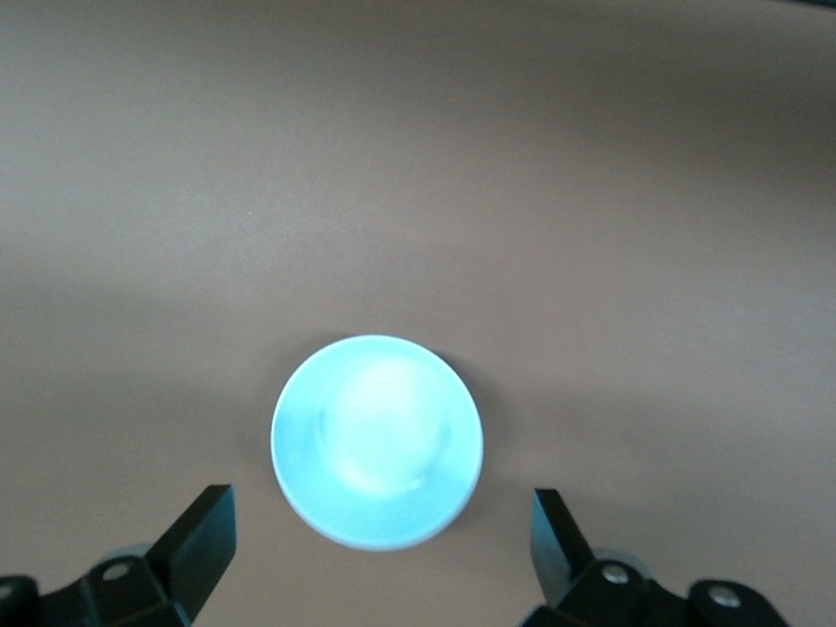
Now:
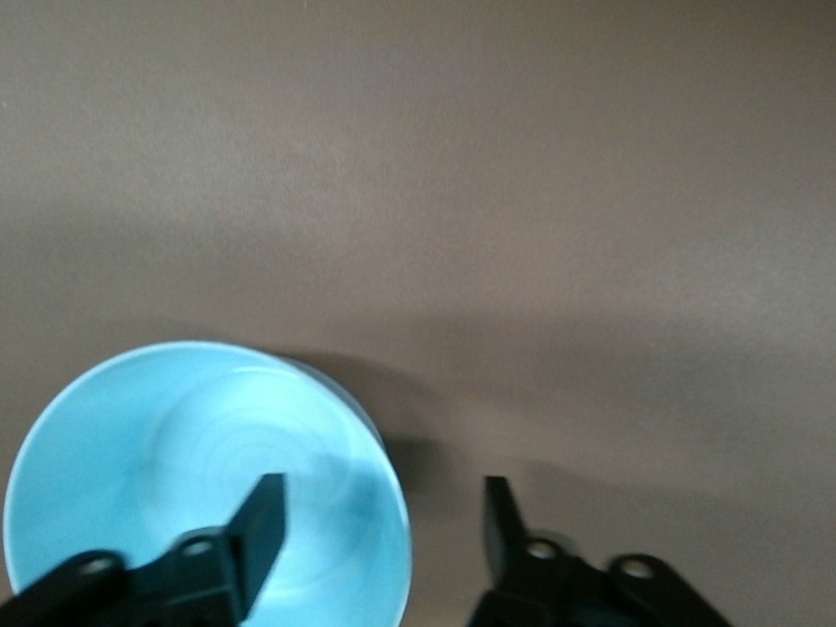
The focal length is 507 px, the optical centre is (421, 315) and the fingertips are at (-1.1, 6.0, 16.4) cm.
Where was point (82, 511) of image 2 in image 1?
[291, 438]
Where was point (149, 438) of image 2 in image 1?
[322, 399]
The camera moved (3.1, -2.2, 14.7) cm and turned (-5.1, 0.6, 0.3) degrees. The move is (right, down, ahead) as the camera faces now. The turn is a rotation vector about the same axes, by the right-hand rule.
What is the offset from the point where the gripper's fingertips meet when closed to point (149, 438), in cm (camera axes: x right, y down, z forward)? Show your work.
In image 1: (322, 399)
Lens distortion: small
Corrected for the turn = (322, 399) rotated by (5.1, -0.6, -0.3) degrees = (318, 354)
Disparity in x = 318 - 149 = 169 px
Pixels from centre = 318 - 421 = -103 px
Depth = (focal length · move right - pixels from centre · move ahead) / disparity = (507 · 3.1 - (-103) · 14.7) / 169 = (1571.7 - (-1514.1)) / 169 = 3085.8 / 169 = 18.3 cm
Right of the camera ≈ -10.0 cm
Down from the camera ≈ 4.5 cm
From the fingertips = (right, down, depth) - fingertips = (-10.0, 4.5, 18.3) - (-1.1, 6.0, 16.4) = (-8.9, -1.5, 1.9) cm
Between the fingers? no
